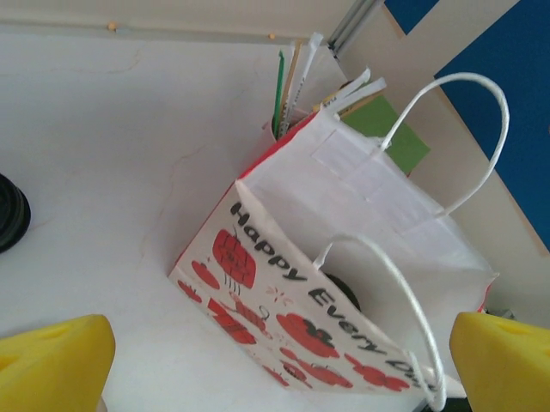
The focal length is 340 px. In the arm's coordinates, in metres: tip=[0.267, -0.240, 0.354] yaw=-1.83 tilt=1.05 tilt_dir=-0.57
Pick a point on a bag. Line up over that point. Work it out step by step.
Bag: pixel (279, 293)
Going straight down, the gripper lands at: (136, 381)
Gap right in the image ~ 0.067 m
Gap up in the image ~ 0.052 m
Image right, in the arm's axes = (cos(yaw), sin(yaw)) = (cos(-1.83), sin(-1.83)) = (-0.256, -0.967)
Image up, in the arm's axes = (-sin(yaw), cos(yaw)) = (0.967, -0.256)
Move = gap right * image right + gap up * image up = 0.067 * (-0.256, -0.967) + 0.052 * (0.967, -0.256) = (0.033, -0.078) m
New position = tip + move = (0.267, -0.240) + (0.033, -0.078) = (0.300, -0.318) m
Length of the move = sqrt(0.033**2 + (-0.078)**2) = 0.085 m
Already lined up (within 0.02 m)? 0.085 >= 0.02, so no
